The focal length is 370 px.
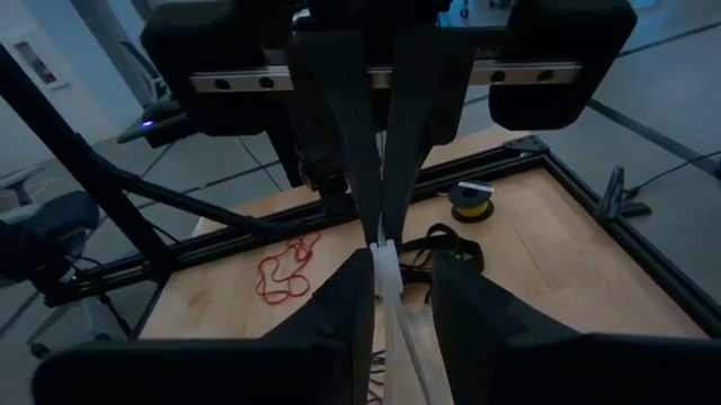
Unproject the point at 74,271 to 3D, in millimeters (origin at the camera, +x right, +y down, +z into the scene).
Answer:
(-604, 142, 754)

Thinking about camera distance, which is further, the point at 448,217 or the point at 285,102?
the point at 448,217

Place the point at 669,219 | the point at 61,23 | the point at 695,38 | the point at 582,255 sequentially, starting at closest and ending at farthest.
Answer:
the point at 582,255 < the point at 669,219 < the point at 695,38 < the point at 61,23

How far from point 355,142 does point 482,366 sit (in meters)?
0.089

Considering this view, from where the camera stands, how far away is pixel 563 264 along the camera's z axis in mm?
459

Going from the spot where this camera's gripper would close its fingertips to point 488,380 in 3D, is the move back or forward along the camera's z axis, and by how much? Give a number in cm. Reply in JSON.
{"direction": "back", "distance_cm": 4.5}

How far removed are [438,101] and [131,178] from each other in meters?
0.614

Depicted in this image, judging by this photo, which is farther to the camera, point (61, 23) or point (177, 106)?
point (61, 23)

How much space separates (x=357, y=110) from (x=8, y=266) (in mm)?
860

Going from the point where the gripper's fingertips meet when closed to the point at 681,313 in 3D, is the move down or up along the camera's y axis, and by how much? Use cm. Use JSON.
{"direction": "down", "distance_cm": 9.4}

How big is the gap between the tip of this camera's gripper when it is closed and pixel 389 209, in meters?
0.022

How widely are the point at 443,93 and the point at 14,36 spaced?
16.939 feet

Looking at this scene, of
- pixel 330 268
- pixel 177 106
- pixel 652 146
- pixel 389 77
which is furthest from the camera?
pixel 652 146

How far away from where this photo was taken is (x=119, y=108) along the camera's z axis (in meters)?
4.276

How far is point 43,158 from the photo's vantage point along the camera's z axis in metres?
3.930

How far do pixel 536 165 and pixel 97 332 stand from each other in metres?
1.987

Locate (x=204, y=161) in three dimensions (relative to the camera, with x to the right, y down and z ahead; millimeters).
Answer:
(-1420, -381, 3244)

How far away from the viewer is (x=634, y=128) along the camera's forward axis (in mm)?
1835

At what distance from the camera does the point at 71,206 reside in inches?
65.26

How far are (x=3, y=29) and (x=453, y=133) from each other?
16.936 ft

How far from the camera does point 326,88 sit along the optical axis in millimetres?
140

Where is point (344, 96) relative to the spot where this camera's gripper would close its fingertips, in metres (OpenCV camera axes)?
(-0.018, -0.060, 0.030)

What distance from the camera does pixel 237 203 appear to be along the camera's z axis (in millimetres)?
2421

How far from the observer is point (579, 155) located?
5.915 feet

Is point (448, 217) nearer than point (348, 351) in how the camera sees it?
No

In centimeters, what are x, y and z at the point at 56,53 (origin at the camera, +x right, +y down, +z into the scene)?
(-322.6, -158.6, 378.9)

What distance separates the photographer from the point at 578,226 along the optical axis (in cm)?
50.2
